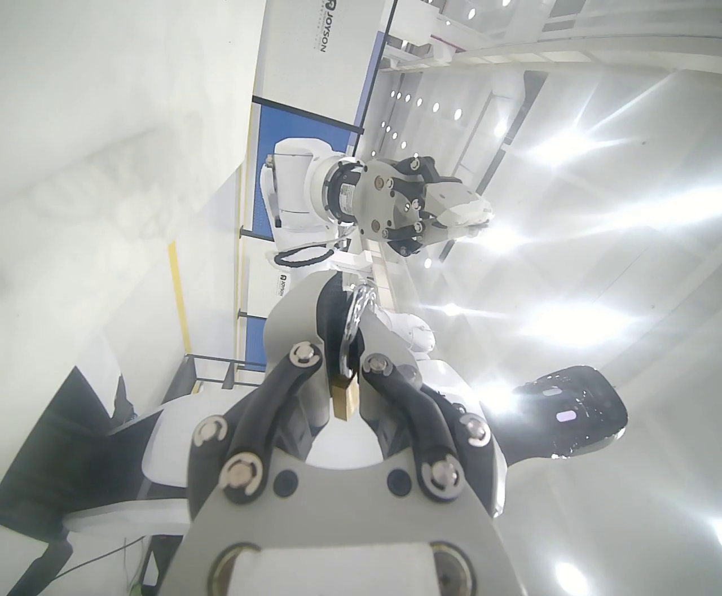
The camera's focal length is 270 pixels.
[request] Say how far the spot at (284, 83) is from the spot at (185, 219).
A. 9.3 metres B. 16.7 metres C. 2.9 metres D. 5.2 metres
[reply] C
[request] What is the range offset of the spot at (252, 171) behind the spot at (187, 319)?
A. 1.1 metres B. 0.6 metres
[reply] B
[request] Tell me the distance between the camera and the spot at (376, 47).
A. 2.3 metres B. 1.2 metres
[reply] A
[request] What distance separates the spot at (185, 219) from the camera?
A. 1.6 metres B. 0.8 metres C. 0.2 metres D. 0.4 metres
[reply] D
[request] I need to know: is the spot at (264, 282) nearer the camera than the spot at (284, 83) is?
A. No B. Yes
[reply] A
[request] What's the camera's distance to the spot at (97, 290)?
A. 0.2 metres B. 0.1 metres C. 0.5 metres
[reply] A
